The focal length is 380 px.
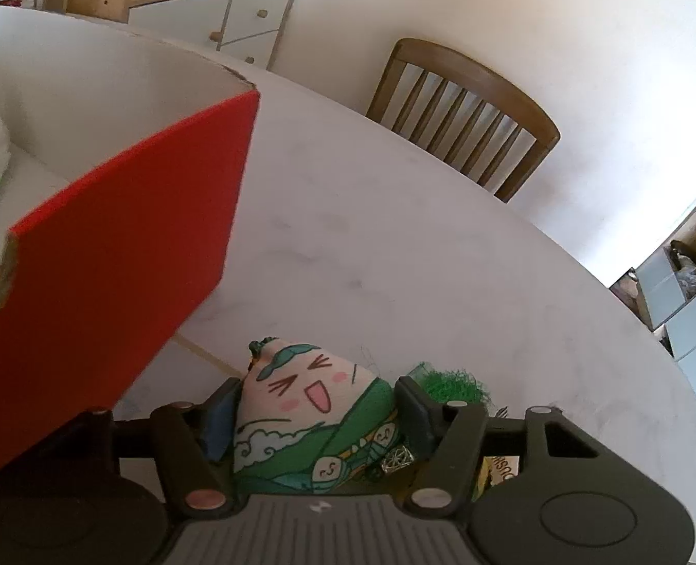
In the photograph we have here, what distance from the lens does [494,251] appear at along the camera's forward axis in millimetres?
311

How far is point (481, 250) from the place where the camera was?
30.6 centimetres

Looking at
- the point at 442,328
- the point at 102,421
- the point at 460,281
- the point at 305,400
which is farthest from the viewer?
the point at 460,281

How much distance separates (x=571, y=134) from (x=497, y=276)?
81.7 cm

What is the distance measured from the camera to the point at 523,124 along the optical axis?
786 mm

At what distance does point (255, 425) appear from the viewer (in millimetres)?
115

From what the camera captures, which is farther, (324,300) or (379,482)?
(324,300)

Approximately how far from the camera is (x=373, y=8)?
2.592ft

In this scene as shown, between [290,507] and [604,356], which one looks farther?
[604,356]

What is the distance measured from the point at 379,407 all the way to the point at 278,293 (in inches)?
3.90

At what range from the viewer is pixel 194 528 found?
49 millimetres

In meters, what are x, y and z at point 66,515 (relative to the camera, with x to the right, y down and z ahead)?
(-0.048, 0.040, 0.044)

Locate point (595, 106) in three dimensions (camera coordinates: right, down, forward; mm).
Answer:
(642, -449, 758)

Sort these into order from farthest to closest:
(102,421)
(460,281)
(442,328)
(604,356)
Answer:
(604,356)
(460,281)
(442,328)
(102,421)

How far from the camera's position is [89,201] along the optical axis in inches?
2.93

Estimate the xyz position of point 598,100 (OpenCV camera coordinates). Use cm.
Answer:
(64.5, -46.2, 74.5)

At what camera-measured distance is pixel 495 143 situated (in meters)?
0.876

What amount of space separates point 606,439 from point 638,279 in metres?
2.760

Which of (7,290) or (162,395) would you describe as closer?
(7,290)

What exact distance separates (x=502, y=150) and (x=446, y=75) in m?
0.232

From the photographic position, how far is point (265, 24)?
78.1cm

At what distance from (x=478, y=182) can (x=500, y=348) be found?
2.615ft

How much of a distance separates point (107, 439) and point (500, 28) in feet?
3.348
